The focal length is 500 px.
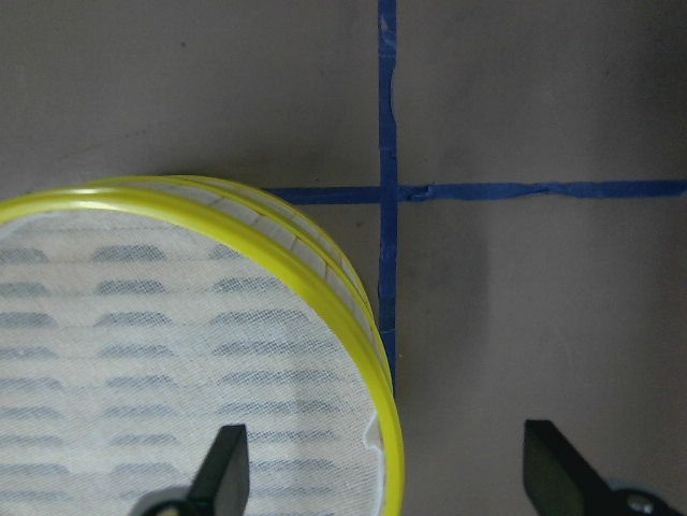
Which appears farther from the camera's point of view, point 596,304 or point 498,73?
point 596,304

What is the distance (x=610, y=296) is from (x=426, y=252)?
11.7 cm

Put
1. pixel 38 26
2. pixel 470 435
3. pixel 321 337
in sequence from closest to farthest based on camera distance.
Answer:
pixel 321 337 < pixel 38 26 < pixel 470 435

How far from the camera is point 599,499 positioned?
109 millimetres

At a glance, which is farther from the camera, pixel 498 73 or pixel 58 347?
pixel 498 73

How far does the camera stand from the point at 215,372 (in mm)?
223

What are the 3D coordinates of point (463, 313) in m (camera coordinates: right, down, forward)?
(0.069, 0.036, 0.304)

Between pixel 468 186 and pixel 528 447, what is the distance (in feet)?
0.572

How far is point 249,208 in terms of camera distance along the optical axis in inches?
8.53

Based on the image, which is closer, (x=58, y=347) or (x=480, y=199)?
(x=58, y=347)

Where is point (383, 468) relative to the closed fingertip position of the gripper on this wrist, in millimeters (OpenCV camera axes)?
(3, 29, 48)

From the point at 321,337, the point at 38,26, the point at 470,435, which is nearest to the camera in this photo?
the point at 321,337

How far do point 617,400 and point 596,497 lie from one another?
0.240m

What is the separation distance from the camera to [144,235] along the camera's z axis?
206 mm

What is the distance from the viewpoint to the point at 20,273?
0.686 ft

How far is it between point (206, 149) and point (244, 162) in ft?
0.073

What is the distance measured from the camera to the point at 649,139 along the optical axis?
28.6 cm

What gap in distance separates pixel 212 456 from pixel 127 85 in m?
0.226

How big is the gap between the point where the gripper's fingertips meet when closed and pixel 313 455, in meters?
0.078

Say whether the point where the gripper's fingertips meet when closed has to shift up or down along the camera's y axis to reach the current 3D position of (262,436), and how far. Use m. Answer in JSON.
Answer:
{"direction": "down", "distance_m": 0.023}

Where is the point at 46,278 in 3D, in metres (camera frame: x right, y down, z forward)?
(-0.129, 0.010, 0.211)

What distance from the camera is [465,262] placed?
0.978 ft

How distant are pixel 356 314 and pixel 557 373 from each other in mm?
177

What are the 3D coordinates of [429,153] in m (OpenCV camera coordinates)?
(0.046, -0.058, 0.286)

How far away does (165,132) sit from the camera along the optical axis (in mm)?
281

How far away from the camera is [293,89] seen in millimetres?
278

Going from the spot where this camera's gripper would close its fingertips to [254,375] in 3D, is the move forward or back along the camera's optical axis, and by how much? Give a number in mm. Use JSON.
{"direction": "forward", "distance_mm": 62}
